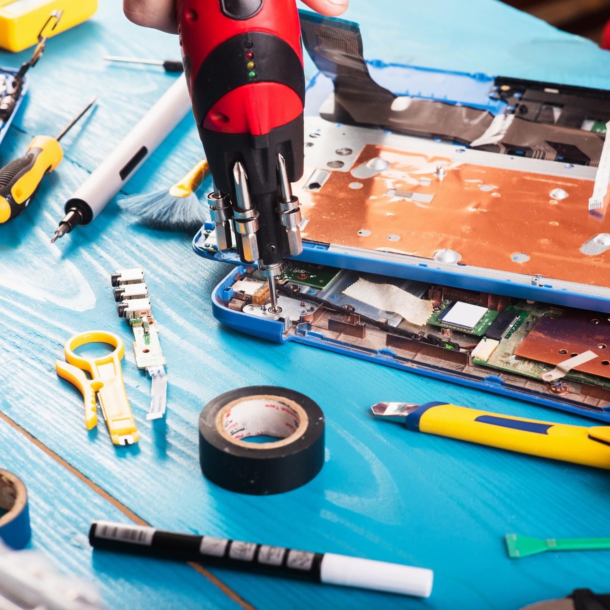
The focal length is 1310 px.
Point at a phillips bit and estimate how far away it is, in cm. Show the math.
Position in the image: (289, 210)
Opposite edges: (279, 154), (295, 255)
Span in pixels = √((295 - 279)² + (255 - 154)²) = 102 px
Physical span ≈ 4.8 cm
Depth = focal length × physical span / span in pixels = 1310 × 4.8 / 102 = 61.6 cm
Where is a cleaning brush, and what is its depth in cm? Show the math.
Position in the image: (171, 204)
Opposite edges: (133, 215), (209, 171)
Span in pixels = √((209 - 133)² + (215 - 171)²) = 88 px
Physical span ≈ 5.1 cm
Depth = focal length × physical span / span in pixels = 1310 × 5.1 / 88 = 75.9 cm
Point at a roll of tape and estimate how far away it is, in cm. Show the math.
Position in the image: (261, 457)
Opposite edges: (198, 443), (324, 437)
Span in pixels = √((324 - 198)² + (443 - 437)²) = 126 px
Physical span ≈ 5.6 cm
Depth = focal length × physical span / span in pixels = 1310 × 5.6 / 126 = 58.2 cm
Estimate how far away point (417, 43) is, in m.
0.960
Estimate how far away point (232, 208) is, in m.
0.616
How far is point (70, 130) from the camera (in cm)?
85.8
